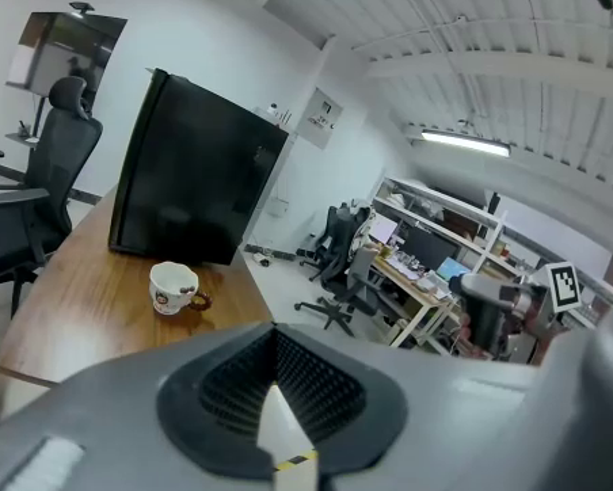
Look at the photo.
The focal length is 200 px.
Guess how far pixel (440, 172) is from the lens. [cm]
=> 363.6 cm
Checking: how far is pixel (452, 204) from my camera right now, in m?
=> 2.705 m
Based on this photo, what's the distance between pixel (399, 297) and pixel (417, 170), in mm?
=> 2649 mm
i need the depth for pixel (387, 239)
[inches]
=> 111.0 in
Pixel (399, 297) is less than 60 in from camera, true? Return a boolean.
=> false
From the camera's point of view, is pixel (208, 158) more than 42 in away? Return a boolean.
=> false
